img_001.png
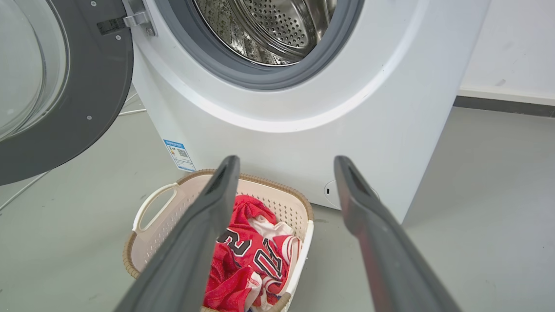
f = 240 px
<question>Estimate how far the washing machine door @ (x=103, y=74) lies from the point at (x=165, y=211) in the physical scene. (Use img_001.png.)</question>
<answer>27.5 cm</answer>
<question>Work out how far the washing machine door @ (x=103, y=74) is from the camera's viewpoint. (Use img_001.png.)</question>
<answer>41.1 cm</answer>
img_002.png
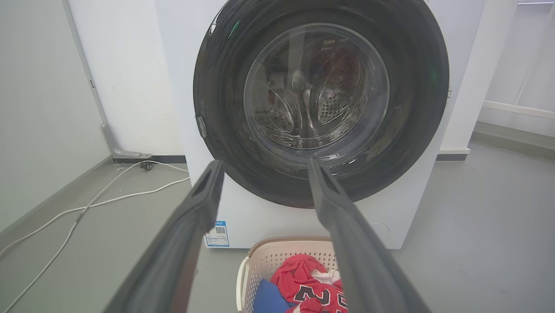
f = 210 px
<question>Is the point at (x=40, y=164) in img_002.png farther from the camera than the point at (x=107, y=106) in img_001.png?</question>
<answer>yes</answer>
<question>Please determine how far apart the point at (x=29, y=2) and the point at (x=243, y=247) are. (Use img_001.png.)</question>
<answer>48.7 cm</answer>
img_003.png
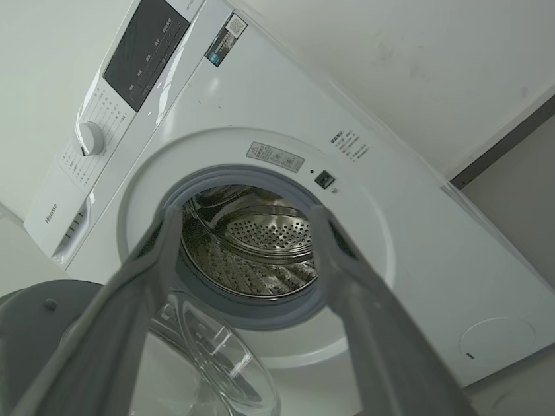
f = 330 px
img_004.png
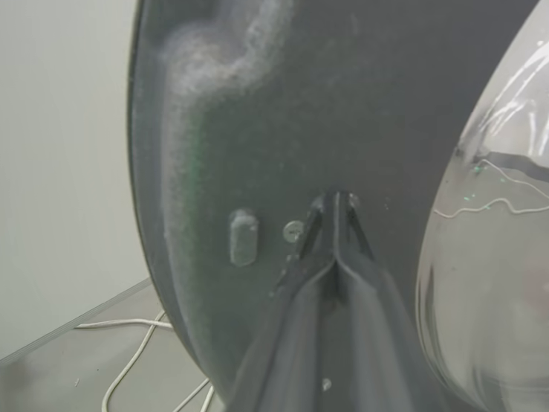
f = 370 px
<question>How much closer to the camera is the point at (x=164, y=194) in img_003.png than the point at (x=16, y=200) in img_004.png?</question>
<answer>12.1 cm</answer>
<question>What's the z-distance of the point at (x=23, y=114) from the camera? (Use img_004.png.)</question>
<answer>61.8 cm</answer>
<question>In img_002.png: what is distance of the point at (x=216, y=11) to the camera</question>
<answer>38.2 cm</answer>
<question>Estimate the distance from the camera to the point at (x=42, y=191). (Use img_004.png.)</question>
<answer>68.7 cm</answer>
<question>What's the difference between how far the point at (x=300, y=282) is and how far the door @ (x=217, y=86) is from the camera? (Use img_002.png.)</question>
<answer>7.5 cm</answer>
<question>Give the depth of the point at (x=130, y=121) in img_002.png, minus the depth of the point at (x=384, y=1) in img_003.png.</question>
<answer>23.7 cm</answer>
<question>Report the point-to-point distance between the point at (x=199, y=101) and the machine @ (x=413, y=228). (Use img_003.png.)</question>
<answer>35.8 cm</answer>
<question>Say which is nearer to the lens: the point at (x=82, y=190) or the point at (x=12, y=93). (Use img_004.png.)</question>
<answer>the point at (x=12, y=93)</answer>
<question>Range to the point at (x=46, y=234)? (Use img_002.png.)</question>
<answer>75.2 cm</answer>
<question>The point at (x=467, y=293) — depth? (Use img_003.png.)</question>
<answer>53.5 cm</answer>
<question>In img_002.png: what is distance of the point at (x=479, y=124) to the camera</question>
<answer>141.1 cm</answer>
